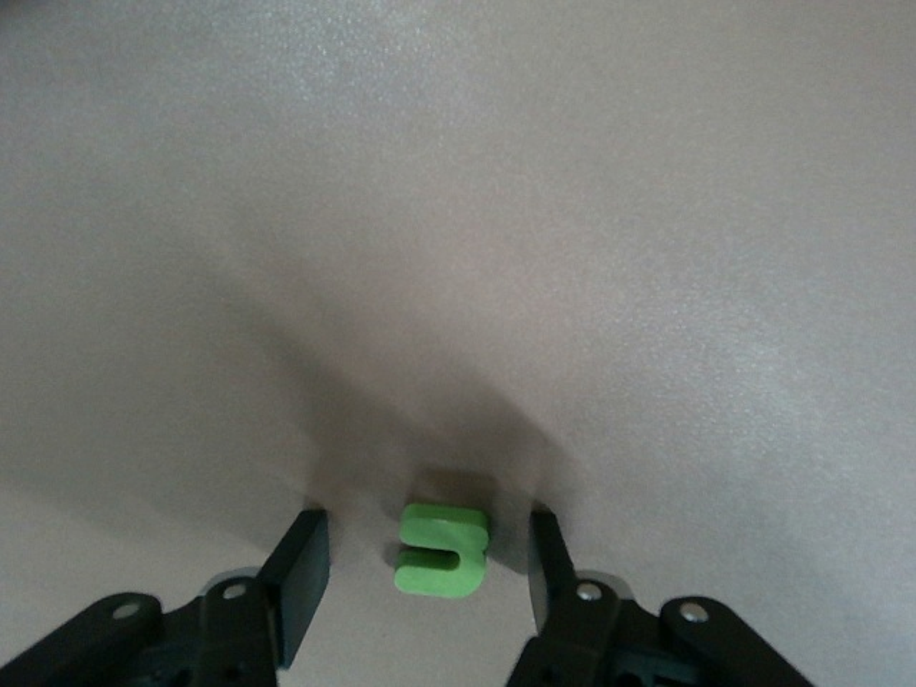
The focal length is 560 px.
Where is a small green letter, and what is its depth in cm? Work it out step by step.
Position in the image: (442, 548)
Opposite edges: (437, 595), (447, 506)
Apparent size = √((447 − 437)² + (595 − 506)²) = 90 px
Physical size ≈ 2.5 cm
Depth = focal length × physical size ÷ apparent size = 560 × 2.5 ÷ 90 = 15.6 cm
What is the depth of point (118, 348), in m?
0.142
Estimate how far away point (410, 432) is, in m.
0.146
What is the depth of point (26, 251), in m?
0.137
